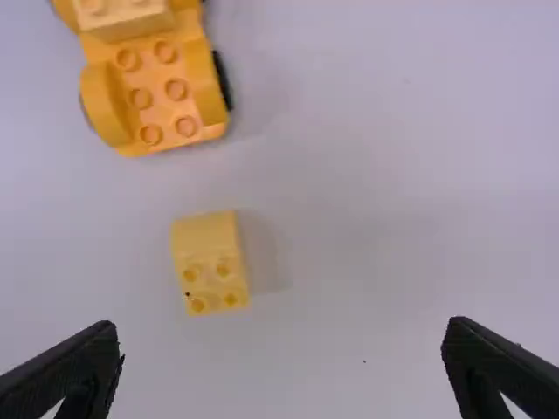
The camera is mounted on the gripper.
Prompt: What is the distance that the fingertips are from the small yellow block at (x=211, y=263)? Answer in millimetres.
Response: 74 millimetres

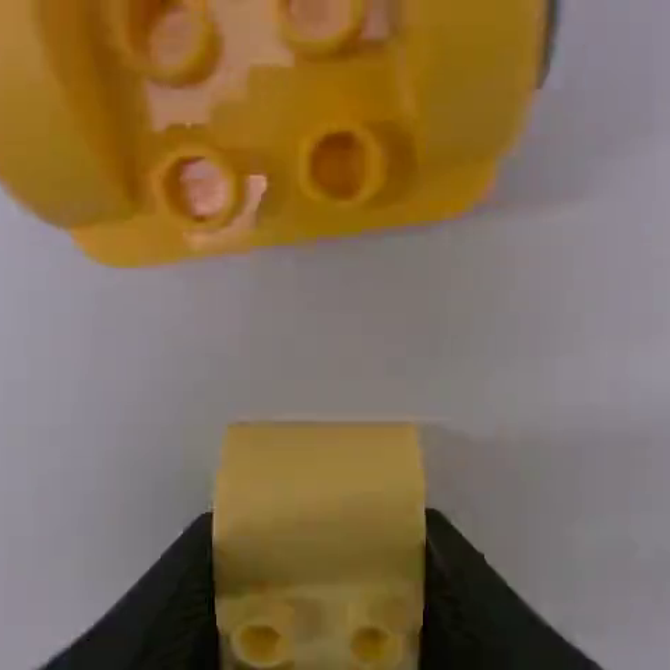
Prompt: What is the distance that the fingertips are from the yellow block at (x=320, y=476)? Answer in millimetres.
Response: 20 millimetres

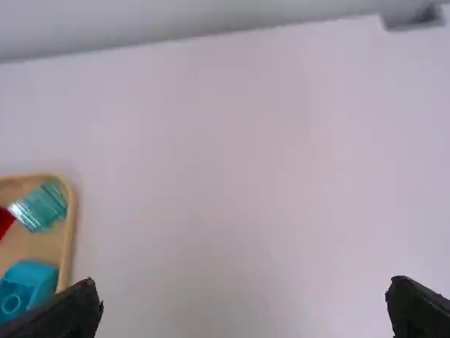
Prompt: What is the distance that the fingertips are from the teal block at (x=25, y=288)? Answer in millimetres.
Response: 206 millimetres

